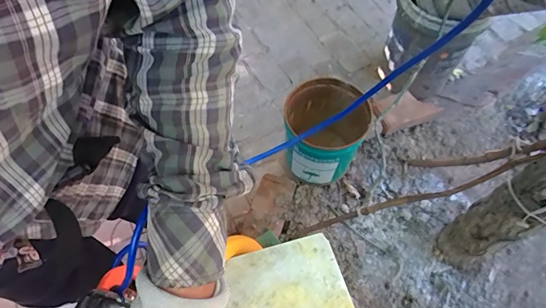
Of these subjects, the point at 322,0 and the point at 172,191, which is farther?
the point at 322,0

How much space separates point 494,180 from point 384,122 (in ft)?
1.447

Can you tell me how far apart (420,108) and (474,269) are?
0.566m

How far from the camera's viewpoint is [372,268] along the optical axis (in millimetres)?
1131

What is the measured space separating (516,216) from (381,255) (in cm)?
39.1

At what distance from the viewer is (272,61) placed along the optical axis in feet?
5.659

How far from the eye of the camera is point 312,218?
113.8 cm

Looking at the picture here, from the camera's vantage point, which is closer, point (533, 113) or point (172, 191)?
point (172, 191)

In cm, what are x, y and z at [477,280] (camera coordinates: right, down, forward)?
(61.7, 38.6, 117.4)

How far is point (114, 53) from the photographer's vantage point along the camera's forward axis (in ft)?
1.373

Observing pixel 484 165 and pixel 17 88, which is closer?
pixel 17 88

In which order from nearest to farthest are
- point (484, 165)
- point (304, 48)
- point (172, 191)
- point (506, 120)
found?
point (172, 191), point (484, 165), point (506, 120), point (304, 48)

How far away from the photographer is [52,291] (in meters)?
0.773

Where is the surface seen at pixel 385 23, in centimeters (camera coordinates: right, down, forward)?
(53.0, -61.4, 190.2)

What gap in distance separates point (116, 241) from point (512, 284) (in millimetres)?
1261

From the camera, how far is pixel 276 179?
1214 millimetres

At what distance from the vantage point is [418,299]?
112.3 cm

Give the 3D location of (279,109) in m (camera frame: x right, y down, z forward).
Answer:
(0.024, -0.175, 1.550)

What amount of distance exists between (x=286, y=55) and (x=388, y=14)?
58.9cm

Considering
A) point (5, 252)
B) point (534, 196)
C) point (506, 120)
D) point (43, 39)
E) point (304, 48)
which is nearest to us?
point (43, 39)

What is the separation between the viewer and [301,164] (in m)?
1.108

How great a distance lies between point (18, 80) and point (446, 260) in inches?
48.70

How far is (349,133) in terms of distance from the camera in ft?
3.971
